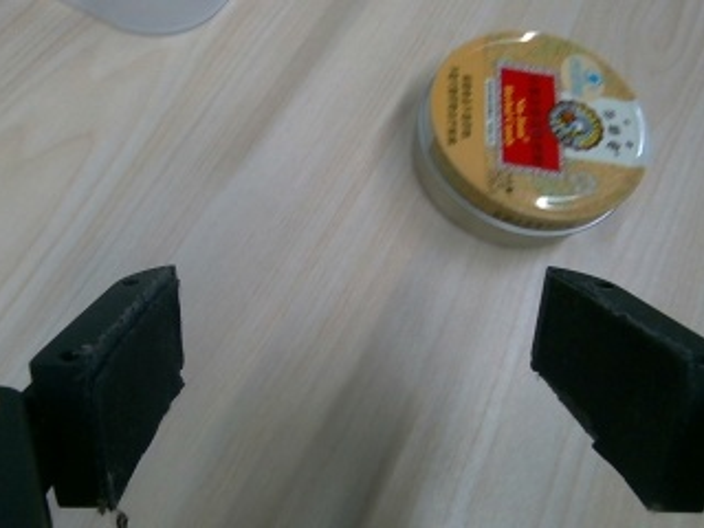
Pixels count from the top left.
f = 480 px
**Question:** Give me the direct distance from the point at (146,91) to the point at (509,280). In cm, please.
**Answer:** 14.0 centimeters.

**Question:** camera to the point at (262,383) distance pls
In cm, please.
**Answer:** 13.6 centimeters.

**Question:** In the actual world, the point at (405,361) is how far from the point at (656,496) in cm?
**Answer:** 7.8 centimeters.

**Question:** what depth is the point at (623,496) at
In cm, please.
**Answer:** 14.2 centimeters.

**Question:** Where along the depth axis is the point at (67,177), counting from the camera in cm?
**Answer:** 14.8 centimeters.

